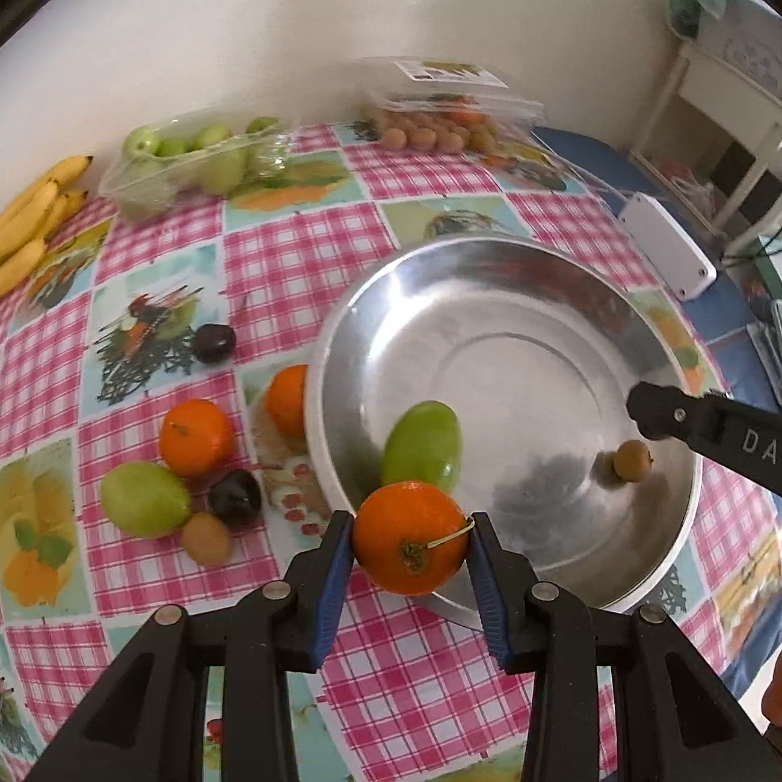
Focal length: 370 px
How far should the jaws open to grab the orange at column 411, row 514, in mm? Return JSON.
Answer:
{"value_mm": 34}
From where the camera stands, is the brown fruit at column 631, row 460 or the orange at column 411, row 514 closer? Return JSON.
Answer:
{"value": "orange"}
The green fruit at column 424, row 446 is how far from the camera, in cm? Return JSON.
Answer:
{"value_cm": 16.4}
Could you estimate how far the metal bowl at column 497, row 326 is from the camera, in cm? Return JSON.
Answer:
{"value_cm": 23.1}
